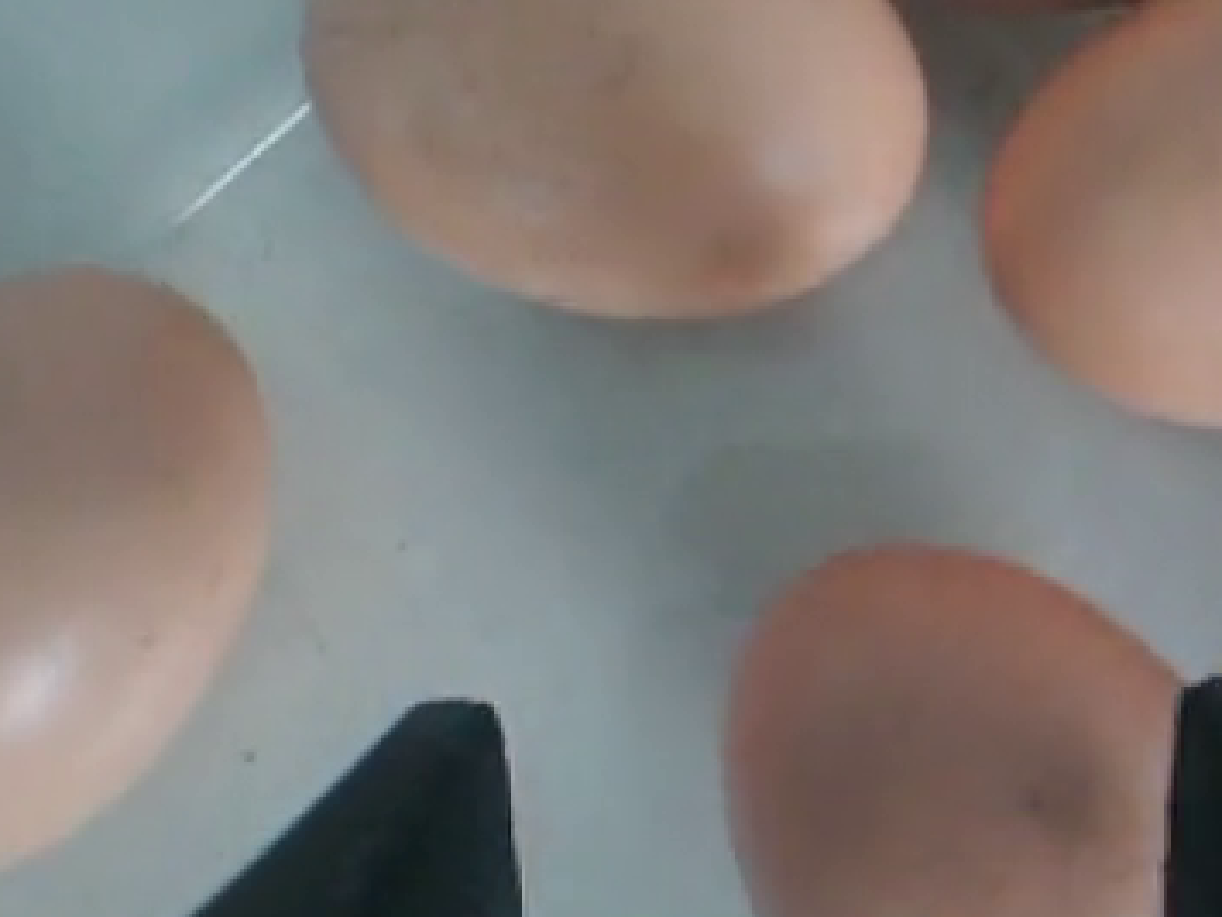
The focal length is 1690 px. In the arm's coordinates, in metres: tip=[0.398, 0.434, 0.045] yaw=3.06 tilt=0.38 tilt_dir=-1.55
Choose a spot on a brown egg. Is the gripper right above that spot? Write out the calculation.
Brown egg: pixel (1, 558)
Spot straight below the gripper: (838, 745)
Gap right in the picture ≈ -0.071 m
Gap up in the picture ≈ 0.014 m
Picture right, in the arm's axes = (cos(yaw), sin(yaw)) = (cos(3.06), sin(3.06)) = (-0.997, 0.082)
Picture up, in the arm's axes = (-sin(yaw), cos(yaw)) = (-0.082, -0.997)
Move = gap right * picture right + gap up * picture up = -0.071 * (-0.997, 0.082) + 0.014 * (-0.082, -0.997) = (0.070, -0.020) m
New position = tip + move = (0.398, 0.434) + (0.070, -0.020) = (0.468, 0.414) m
Length of the move = sqrt(0.070^2 + (-0.020)^2) = 0.073 m
Lined up (within 0.02 m)? 0.073 >= 0.02, so no
